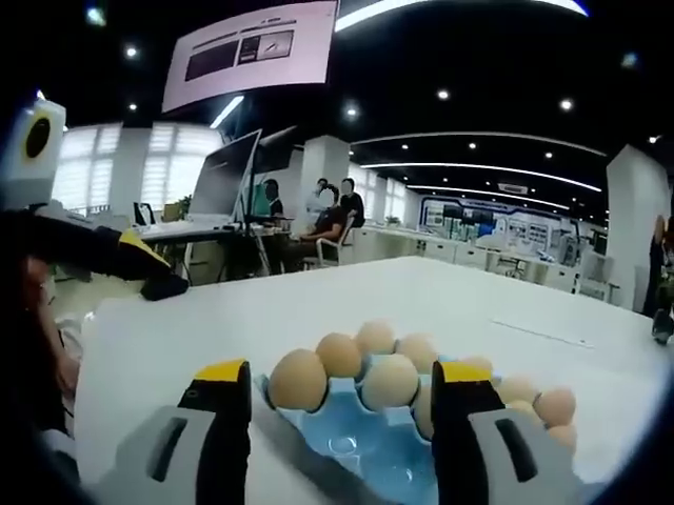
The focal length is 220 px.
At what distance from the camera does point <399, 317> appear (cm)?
36 cm.

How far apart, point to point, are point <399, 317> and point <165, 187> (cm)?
Around 438 cm.

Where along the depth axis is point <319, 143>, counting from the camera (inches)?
I'd say 159 in.

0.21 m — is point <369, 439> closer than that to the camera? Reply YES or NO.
YES

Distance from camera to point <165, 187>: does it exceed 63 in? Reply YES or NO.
YES

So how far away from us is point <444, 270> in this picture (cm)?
Close to 77 cm.

